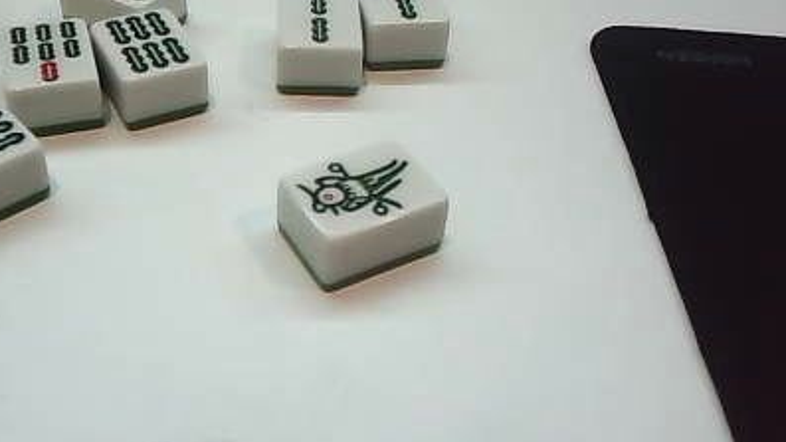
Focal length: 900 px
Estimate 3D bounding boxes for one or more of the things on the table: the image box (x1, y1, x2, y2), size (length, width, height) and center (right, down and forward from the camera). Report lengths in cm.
white mahjong tile: [277, 143, 447, 291]; [4.4, 3.3, 2.2]; [-1.1, 0.0, 27.8] cm

